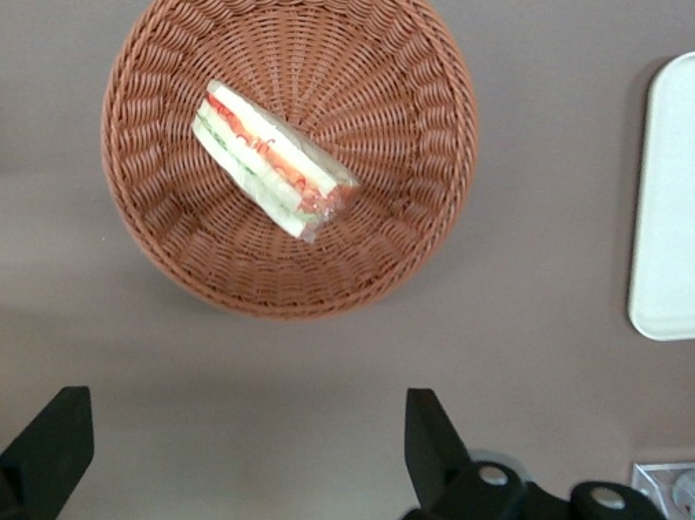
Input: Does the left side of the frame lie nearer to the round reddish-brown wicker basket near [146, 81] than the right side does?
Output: Yes
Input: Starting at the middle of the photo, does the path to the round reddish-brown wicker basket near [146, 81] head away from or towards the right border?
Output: Away from
